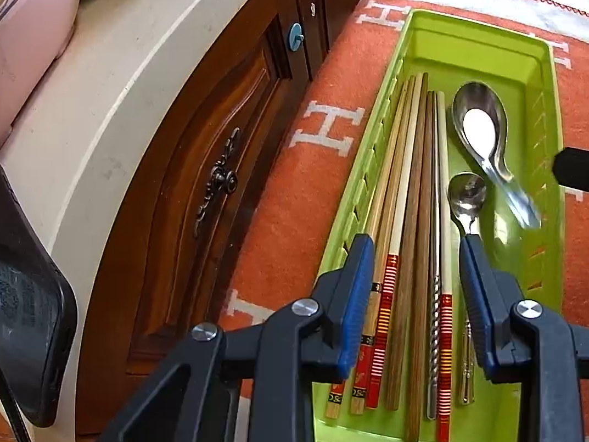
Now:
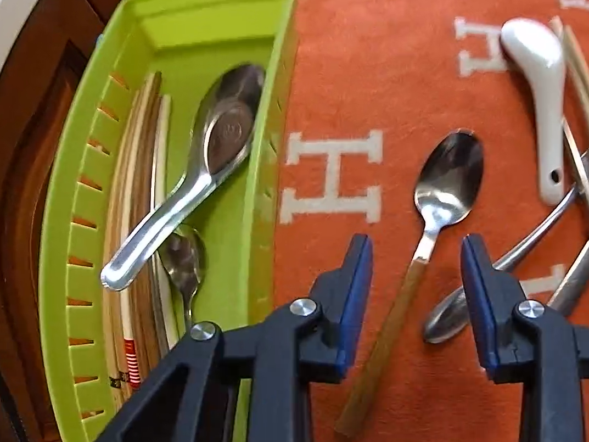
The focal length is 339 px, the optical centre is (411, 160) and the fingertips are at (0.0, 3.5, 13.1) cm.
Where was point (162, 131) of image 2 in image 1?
[441, 117]
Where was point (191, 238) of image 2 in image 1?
[481, 184]
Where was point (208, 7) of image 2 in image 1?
[472, 43]
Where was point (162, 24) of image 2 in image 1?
[428, 40]
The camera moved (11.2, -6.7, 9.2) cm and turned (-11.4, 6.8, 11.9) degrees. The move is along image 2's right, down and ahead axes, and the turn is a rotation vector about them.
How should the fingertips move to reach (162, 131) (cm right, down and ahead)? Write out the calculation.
In image 1: (441, 117)
Lens distortion: too large to triangulate
Estimated depth: about 14.2 cm
Right of the camera: about -13.1 cm
Down from the camera: about -1.5 cm
From the fingertips = (right, down, depth) - fingertips = (-13.1, -1.5, 14.2) - (0.0, 3.5, 13.1) = (-13.1, -5.0, 1.1) cm
Between the fingers? no
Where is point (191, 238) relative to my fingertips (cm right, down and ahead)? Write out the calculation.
In image 1: (481, 184)
Lens distortion: too large to triangulate
Estimated depth: about 12.1 cm
Right of the camera: about -9.5 cm
Down from the camera: about 3.4 cm
From the fingertips = (right, down, depth) - fingertips = (-9.5, 3.4, 12.1) - (0.0, 3.5, 13.1) = (-9.5, -0.1, -1.0) cm
Between the fingers? no
